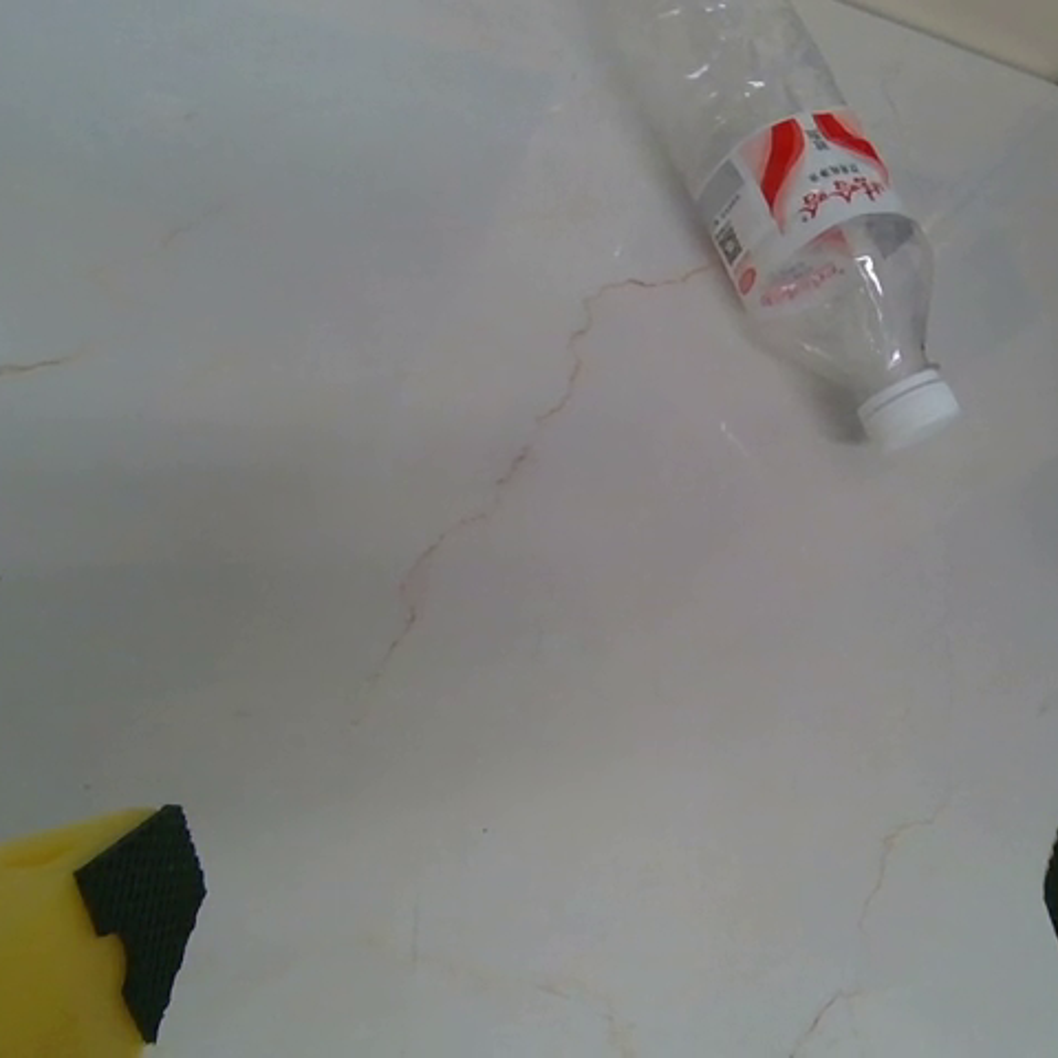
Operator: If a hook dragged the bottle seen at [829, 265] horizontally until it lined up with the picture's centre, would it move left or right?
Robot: left
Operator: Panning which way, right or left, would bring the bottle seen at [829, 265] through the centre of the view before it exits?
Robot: right
